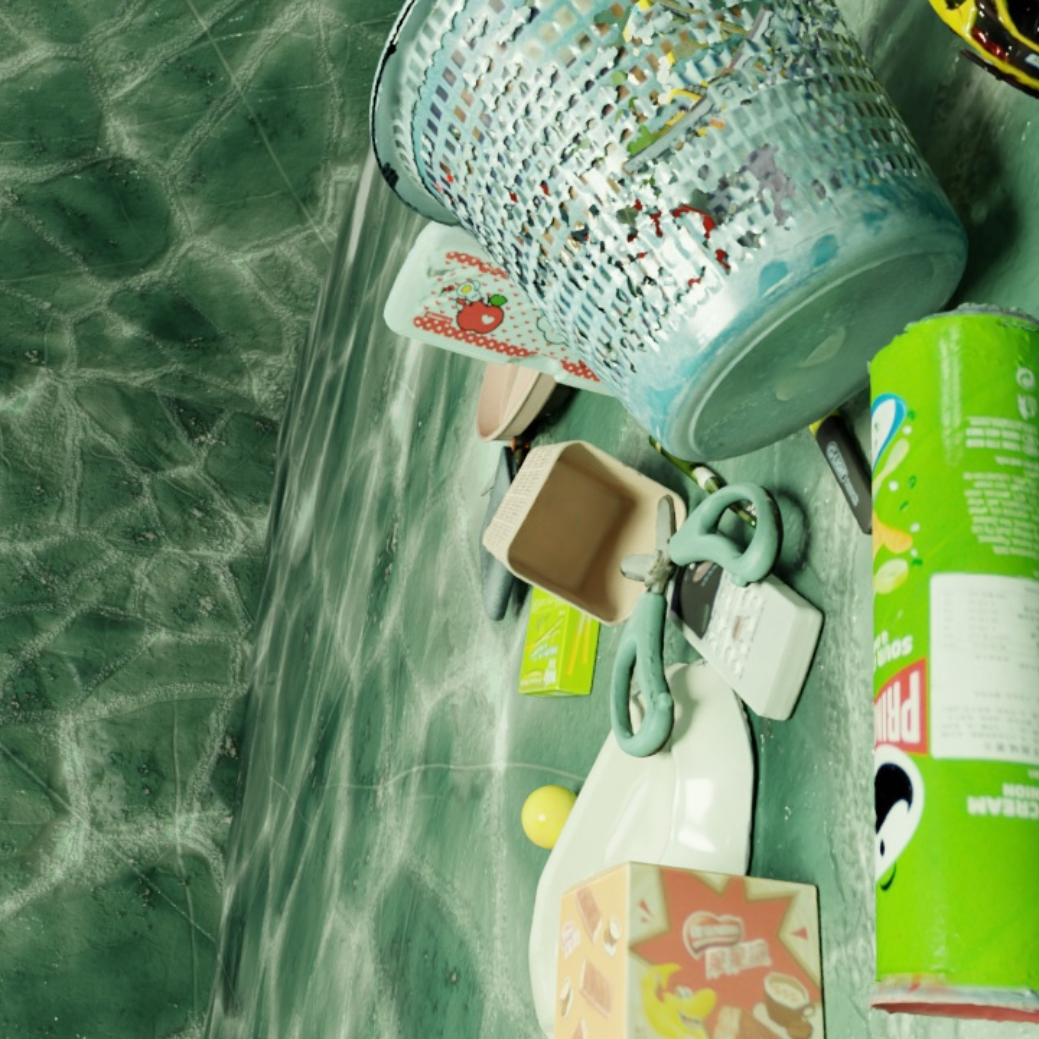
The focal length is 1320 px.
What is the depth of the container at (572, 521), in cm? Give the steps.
Edges: (495, 508), (641, 593)
True span: about 10.7 cm
Apparent span = sqrt((641 - 495)^2 + (593 - 508)^2) = 169 px
Distance from the camera = focal length * true span / apparent span = 1320 * 10.7 / 169 = 83.6 cm
